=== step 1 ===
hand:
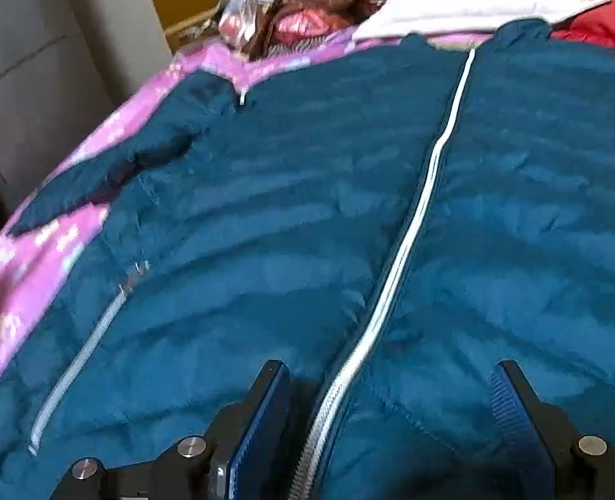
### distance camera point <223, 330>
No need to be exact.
Point <223, 330> sits about 171 millimetres away.

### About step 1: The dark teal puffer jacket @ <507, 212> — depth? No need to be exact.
174 millimetres from the camera.

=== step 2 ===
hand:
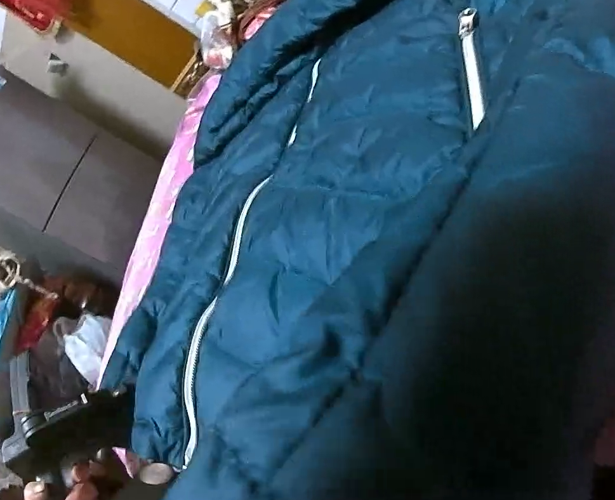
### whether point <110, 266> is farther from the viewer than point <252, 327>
yes

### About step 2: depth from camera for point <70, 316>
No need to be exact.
Its depth is about 1354 millimetres.

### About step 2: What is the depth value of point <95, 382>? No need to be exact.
The camera is 1222 millimetres from point <95, 382>.

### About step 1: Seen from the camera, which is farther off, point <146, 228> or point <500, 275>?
Point <146, 228> is the more distant one.

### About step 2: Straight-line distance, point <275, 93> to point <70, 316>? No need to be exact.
About 1379 millimetres apart.

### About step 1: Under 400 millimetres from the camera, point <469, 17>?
no

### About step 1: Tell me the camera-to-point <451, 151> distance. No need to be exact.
I'd estimate 236 millimetres.

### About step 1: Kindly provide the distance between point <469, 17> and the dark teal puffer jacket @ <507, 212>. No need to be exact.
That's roughly 515 millimetres.

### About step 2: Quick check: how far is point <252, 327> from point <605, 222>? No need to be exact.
Approximately 163 millimetres.

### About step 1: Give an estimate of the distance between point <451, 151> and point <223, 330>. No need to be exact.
Straight line: 176 millimetres.

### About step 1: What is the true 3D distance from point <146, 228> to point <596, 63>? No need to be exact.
Around 441 millimetres, point to point.

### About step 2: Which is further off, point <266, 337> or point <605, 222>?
The more distant is point <266, 337>.

